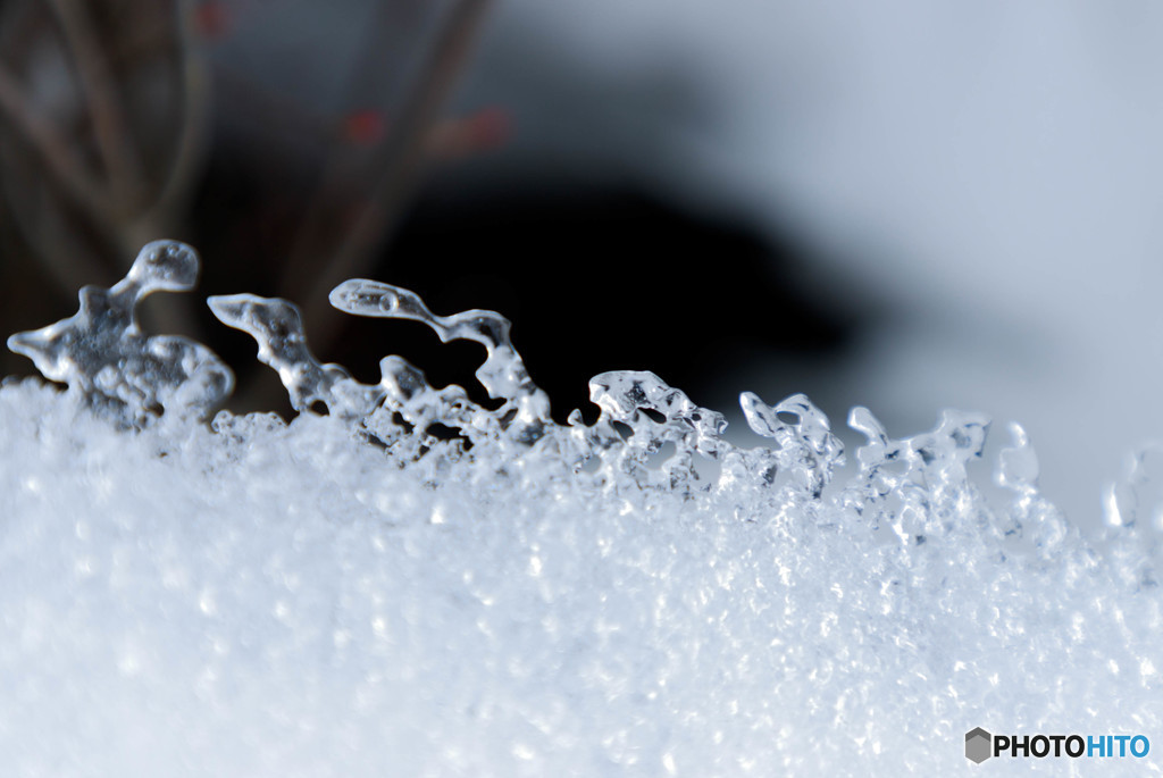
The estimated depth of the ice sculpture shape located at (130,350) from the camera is 10.4 centimetres.
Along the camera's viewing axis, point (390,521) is 10.1 centimetres out.
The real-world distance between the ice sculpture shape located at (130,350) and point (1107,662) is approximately 6.9 centimetres.
